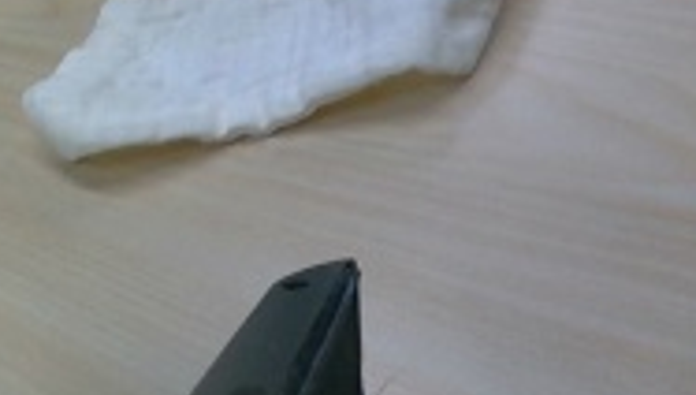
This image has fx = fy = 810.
Find the real distance, not the image one, between the spot at pixel (228, 91) and the spot at pixel (519, 83). Use meters.
0.084 meters
Find the real distance, not the image one, between the spot at pixel (87, 91) and the spot at pixel (489, 106). Use meters.
0.115 meters
Find the real distance, not the image one, between the spot at pixel (515, 236) and the spot at pixel (489, 87). Use meters.
0.054 meters
What depth would a depth sensor at the camera report for the spot at pixel (489, 106), in meters?
0.211 meters
please estimate depth for the spot at pixel (1, 98)
Use meters.
0.281 meters
Which of the spot at pixel (228, 91) and the spot at pixel (515, 236) is at the greater distance from the camera?
the spot at pixel (228, 91)
